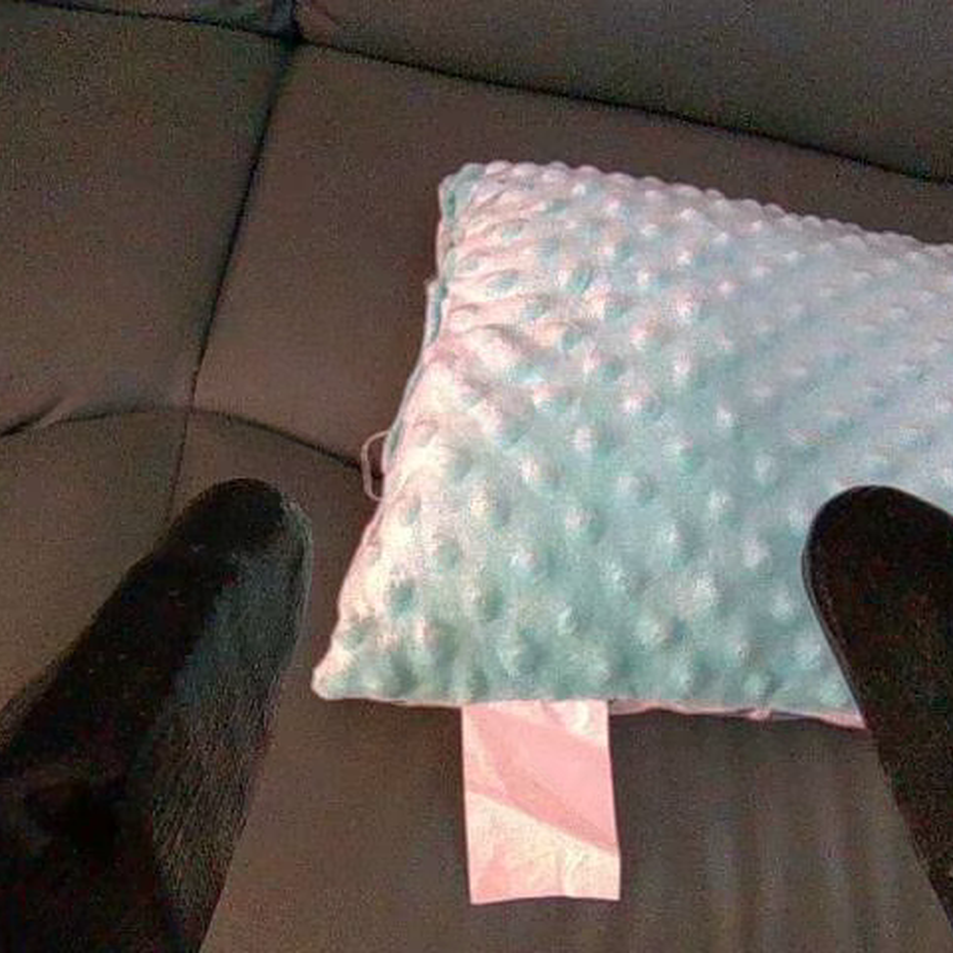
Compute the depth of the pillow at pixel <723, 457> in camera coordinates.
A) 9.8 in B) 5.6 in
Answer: A) 9.8 in
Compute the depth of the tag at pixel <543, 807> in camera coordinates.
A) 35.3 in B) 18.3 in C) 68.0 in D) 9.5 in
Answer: D) 9.5 in
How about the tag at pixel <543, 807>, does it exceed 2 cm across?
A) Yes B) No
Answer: A) Yes
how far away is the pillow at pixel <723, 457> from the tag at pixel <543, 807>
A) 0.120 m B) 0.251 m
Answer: A) 0.120 m
